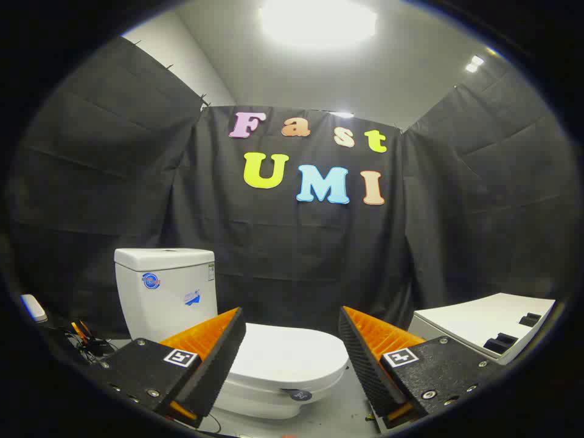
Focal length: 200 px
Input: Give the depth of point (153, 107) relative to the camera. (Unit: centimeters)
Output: 93 cm
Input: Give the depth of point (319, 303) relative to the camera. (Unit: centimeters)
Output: 106 cm
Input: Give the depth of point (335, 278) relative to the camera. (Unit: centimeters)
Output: 111 cm
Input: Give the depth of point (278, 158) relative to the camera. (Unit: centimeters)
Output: 135 cm
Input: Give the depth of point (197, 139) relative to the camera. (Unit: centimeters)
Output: 130 cm
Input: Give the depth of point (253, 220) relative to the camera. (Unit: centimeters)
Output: 118 cm
